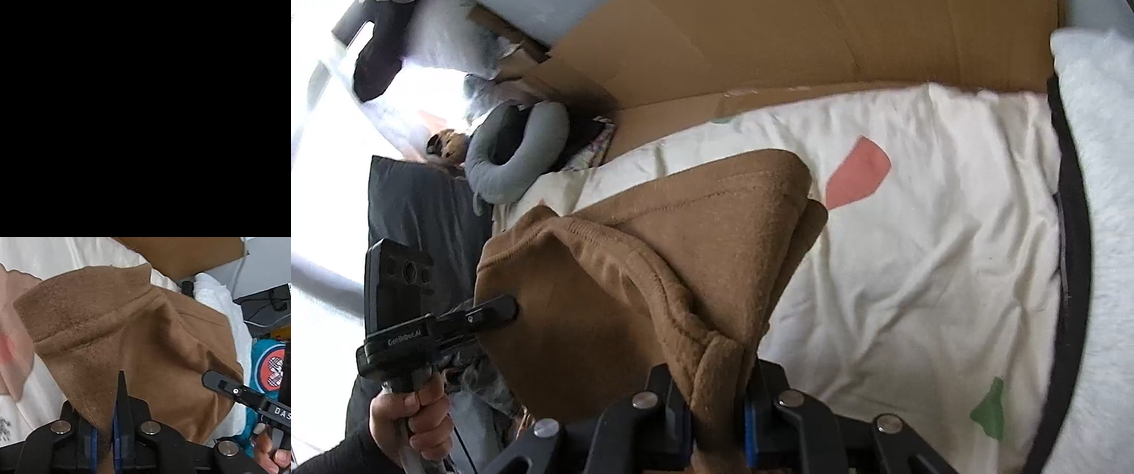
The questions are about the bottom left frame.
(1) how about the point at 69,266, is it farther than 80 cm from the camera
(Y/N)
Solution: N
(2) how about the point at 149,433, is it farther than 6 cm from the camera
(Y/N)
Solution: Y
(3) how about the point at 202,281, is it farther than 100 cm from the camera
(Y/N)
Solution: N
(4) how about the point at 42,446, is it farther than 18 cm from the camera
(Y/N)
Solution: N
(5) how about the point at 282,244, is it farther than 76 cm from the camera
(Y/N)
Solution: N
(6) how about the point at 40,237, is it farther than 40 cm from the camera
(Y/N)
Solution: N
